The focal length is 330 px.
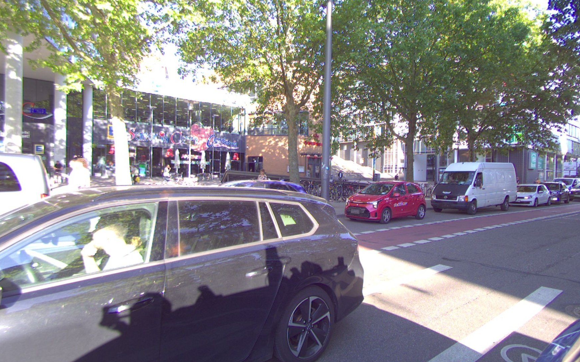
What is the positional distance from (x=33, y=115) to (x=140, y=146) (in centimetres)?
1169

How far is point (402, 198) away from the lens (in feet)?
39.7

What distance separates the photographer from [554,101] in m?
26.4

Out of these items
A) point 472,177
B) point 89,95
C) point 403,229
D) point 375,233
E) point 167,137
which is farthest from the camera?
point 167,137

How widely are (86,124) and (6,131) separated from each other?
15144 millimetres

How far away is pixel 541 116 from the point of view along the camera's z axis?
2992 centimetres

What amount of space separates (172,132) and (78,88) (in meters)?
30.5

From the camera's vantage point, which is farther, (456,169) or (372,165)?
(372,165)

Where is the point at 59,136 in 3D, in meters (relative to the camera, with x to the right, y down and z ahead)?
(-18.70, -3.49, 27.12)

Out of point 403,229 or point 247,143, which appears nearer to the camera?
point 403,229

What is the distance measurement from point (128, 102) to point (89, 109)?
37.9 feet

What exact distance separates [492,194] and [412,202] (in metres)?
6.69

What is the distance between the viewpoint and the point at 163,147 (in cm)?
3994

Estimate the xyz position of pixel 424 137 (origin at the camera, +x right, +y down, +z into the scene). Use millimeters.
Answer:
(14302, -4503, 35099)

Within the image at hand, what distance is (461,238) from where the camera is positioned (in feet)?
28.3

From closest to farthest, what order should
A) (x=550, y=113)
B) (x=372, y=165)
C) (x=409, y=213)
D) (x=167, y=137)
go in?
1. (x=409, y=213)
2. (x=550, y=113)
3. (x=167, y=137)
4. (x=372, y=165)

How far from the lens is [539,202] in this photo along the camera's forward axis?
20.8 m

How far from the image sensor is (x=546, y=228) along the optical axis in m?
10.5

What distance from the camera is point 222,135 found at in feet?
146

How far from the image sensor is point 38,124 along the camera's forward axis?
2879 centimetres

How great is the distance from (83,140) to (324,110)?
29685 mm

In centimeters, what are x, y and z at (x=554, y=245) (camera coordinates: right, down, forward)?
(616, 144, 768)

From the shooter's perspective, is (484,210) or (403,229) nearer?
(403,229)
